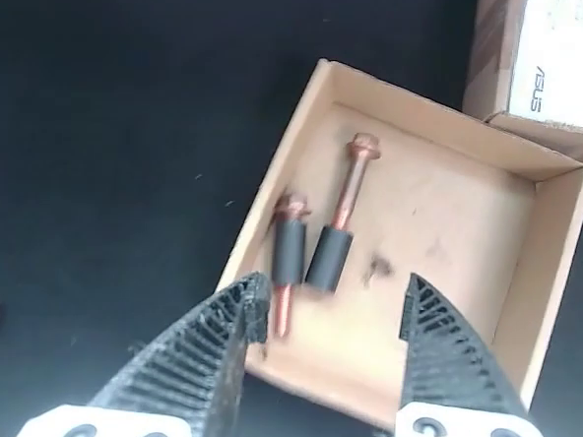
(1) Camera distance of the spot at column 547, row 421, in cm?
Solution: 25.4
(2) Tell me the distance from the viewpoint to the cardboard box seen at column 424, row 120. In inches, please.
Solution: 10.4
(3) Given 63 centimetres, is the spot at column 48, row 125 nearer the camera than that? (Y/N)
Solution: Y.
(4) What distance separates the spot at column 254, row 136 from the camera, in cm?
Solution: 29.1
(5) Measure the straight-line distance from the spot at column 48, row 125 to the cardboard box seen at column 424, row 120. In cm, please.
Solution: 23.9
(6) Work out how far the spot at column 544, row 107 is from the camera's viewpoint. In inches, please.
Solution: 9.6
